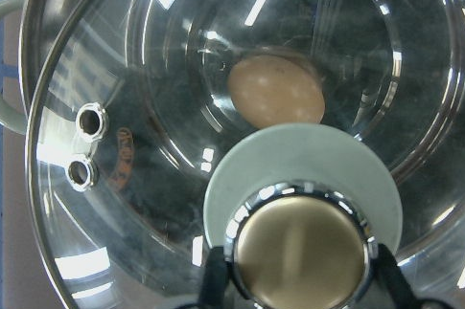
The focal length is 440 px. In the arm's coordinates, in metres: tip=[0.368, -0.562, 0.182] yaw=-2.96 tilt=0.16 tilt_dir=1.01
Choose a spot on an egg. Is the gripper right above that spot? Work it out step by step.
Egg: pixel (273, 90)
Spot straight below the gripper: (297, 270)
Gap right in the image ≈ -0.018 m
Gap up in the image ≈ 0.047 m
Image right, in the arm's axes = (cos(yaw), sin(yaw)) = (cos(-2.96), sin(-2.96)) = (-0.984, -0.181)
Image up, in the arm's axes = (-sin(yaw), cos(yaw)) = (0.181, -0.984)
Move = gap right · image right + gap up · image up = -0.018 · (-0.984, -0.181) + 0.047 · (0.181, -0.984) = (0.026, -0.043) m
Goal = tip + move = (0.368, -0.562) + (0.026, -0.043) = (0.394, -0.605) m
Length of the move = √(0.026² + (-0.043)²) = 0.050 m
Lined up (within 0.02 m)? 0.050 ≥ 0.02, so no
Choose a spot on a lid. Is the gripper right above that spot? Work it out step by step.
Lid: pixel (378, 9)
Spot straight below the gripper: (297, 270)
Gap right in the image ≈ 0.043 m
Gap up in the image ≈ 0.092 m
Image right, in the arm's axes = (cos(yaw), sin(yaw)) = (cos(-2.96), sin(-2.96)) = (-0.984, -0.181)
Image up, in the arm's axes = (-sin(yaw), cos(yaw)) = (0.181, -0.984)
Move = gap right · image right + gap up · image up = 0.043 · (-0.984, -0.181) + 0.092 · (0.181, -0.984) = (-0.026, -0.098) m
Goal = tip + move = (0.368, -0.562) + (-0.026, -0.098) = (0.342, -0.660) m
Length of the move = √((-0.026)² + (-0.098)²) = 0.101 m
Lined up (within 0.02 m)? 0.101 ≥ 0.02, so no
